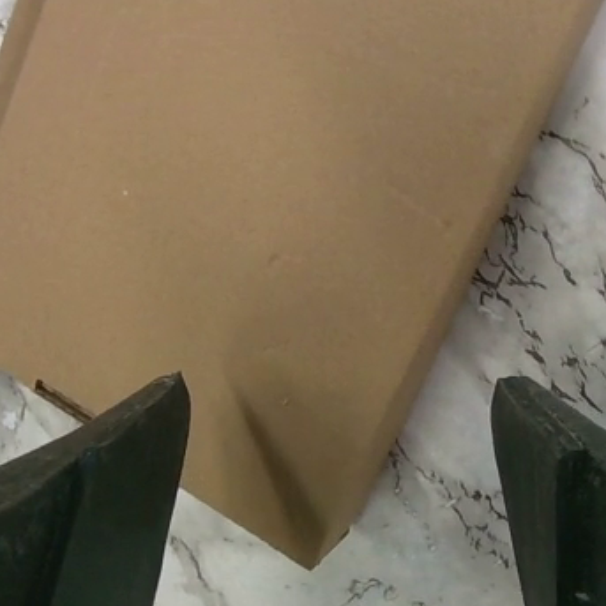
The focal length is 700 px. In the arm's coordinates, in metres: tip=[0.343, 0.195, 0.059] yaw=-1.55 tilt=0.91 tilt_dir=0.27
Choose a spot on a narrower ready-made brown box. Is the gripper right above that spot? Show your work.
Narrower ready-made brown box: at (271, 98)
Going straight down, the gripper lands at: (354, 383)
Gap right in the image ~ -0.020 m
Gap up in the image ~ 0.066 m
Image right, in the arm's axes = (cos(yaw), sin(yaw)) = (cos(-1.55), sin(-1.55)) = (0.021, -1.000)
Image up, in the arm's axes = (-sin(yaw), cos(yaw)) = (1.000, 0.021)
Move = gap right * image right + gap up * image up = -0.020 * (0.021, -1.000) + 0.066 * (1.000, 0.021) = (0.066, 0.021) m
Target = tip + move = (0.343, 0.195) + (0.066, 0.021) = (0.409, 0.216) m
Distance to move = sqrt(0.066**2 + 0.021**2) = 0.069 m
Lined up (within 0.02 m)? 0.069 >= 0.02, so no
